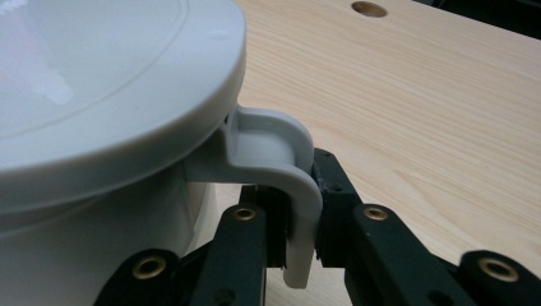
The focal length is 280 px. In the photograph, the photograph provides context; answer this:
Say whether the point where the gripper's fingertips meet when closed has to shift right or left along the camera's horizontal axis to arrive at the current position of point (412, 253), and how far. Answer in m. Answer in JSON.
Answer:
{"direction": "right", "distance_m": 0.021}

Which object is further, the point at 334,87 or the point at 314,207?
the point at 334,87

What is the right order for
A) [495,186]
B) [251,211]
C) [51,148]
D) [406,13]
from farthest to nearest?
[406,13] → [495,186] → [251,211] → [51,148]

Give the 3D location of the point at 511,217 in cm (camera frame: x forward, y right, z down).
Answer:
(17.5, 15.3, 4.1)

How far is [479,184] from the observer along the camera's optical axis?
191 mm

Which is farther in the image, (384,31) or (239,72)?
(384,31)

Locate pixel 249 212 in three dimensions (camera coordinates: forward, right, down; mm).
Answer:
(74, -5, 16)

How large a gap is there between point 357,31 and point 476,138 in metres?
0.18

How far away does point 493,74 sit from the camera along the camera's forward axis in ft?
0.95

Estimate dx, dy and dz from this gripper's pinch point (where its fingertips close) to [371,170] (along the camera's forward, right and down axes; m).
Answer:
(0.076, 0.060, 0.005)

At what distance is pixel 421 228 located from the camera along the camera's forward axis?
16.4cm

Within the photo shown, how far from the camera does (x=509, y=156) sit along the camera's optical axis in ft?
0.70

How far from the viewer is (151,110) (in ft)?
0.16

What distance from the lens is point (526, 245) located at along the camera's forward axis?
0.16m

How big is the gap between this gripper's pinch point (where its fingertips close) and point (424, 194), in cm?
11.6

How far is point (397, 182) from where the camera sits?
184mm

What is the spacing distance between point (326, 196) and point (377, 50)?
0.27 metres

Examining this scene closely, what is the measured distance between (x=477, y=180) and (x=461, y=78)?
0.447 ft

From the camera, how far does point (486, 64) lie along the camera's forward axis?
0.990 feet

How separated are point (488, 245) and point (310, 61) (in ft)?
0.66

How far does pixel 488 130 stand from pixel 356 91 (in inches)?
4.41

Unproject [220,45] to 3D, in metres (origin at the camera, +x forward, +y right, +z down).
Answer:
(0.065, -0.012, -0.025)

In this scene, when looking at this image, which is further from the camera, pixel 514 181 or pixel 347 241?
pixel 514 181

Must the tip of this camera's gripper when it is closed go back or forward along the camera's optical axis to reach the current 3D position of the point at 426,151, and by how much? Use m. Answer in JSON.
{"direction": "forward", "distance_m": 0.094}

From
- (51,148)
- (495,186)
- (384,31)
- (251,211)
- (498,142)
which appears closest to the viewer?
(51,148)

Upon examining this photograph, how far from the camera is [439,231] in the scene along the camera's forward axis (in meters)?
0.16

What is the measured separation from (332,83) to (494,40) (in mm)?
256
